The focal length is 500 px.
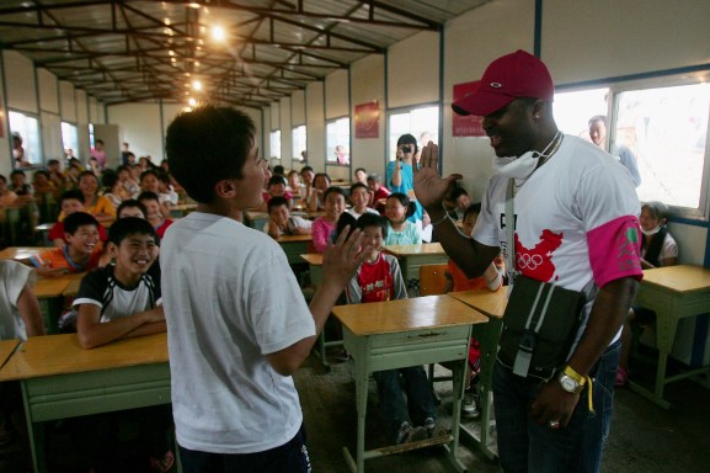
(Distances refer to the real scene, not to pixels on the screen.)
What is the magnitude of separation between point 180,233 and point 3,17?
9.11 metres

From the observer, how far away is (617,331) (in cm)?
110

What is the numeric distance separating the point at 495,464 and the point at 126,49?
39.2ft

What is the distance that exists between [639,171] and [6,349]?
14.2ft

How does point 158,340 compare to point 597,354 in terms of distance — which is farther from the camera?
point 158,340

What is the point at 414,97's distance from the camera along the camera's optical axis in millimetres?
7834

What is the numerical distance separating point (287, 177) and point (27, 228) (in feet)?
14.7

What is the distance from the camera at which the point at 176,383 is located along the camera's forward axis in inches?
42.4

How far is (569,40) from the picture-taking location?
466cm

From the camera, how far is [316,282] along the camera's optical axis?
378cm

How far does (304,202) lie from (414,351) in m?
5.46

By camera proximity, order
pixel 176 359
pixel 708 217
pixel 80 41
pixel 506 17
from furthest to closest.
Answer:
pixel 80 41 > pixel 506 17 > pixel 708 217 > pixel 176 359

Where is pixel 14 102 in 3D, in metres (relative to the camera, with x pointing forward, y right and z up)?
(9.32, -6.38, 2.50)

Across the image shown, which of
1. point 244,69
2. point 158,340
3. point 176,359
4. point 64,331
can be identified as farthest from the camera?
point 244,69

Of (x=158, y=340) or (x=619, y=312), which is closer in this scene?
(x=619, y=312)

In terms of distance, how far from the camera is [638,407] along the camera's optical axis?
9.96 ft

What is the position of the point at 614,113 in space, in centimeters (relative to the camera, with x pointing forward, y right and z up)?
(415, 213, 100)

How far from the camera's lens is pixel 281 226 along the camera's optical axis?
4788mm

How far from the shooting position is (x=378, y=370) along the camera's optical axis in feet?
7.16

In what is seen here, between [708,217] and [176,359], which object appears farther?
[708,217]

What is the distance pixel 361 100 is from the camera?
1007cm

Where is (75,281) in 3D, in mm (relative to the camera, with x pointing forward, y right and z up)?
(3083, -1739, -280)

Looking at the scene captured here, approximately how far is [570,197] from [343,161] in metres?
10.4
